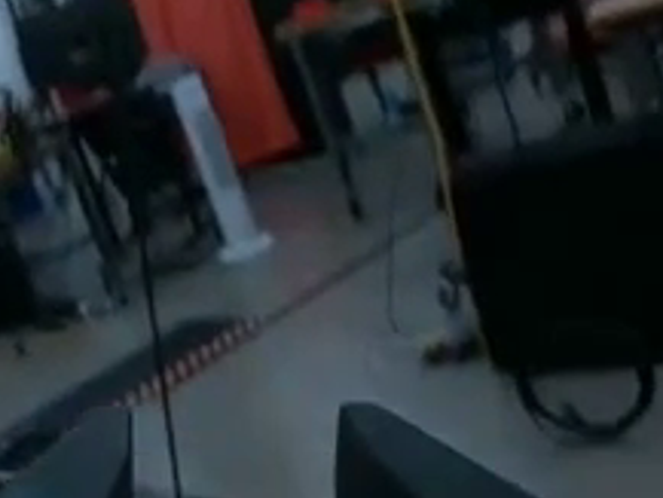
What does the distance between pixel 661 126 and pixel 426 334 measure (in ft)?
3.339

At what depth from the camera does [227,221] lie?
450.3 centimetres

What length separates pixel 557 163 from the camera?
2.307 m

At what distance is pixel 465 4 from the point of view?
2649mm

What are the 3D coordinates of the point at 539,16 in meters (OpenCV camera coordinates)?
(0.513, -0.592, 2.706)

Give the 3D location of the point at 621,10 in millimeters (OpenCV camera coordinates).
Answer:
(653, -551, 2485)

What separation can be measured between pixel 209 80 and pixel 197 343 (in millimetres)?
1642

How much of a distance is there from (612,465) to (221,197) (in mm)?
2659

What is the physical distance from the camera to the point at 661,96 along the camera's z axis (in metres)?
2.694

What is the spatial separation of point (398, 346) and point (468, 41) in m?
0.906

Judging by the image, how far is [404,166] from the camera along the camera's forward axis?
489.3cm

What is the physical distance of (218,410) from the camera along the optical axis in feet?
9.760

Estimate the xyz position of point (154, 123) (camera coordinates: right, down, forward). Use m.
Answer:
(-0.789, -0.555, 4.365)

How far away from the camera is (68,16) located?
4.131m

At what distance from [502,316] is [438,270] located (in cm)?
113.1

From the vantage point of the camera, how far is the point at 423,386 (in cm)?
273.2

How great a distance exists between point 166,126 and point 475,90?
1.718 m

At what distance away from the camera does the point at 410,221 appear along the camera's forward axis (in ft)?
13.903
